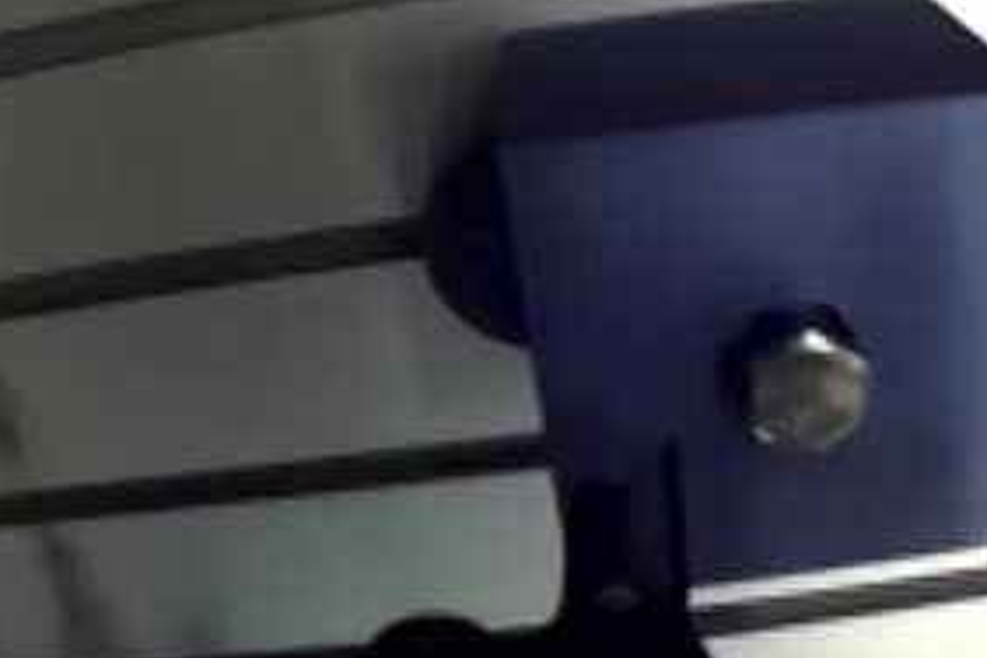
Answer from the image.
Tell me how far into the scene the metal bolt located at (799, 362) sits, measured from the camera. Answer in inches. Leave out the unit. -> 7.2
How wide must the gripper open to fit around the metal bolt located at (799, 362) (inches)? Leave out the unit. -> 0.7
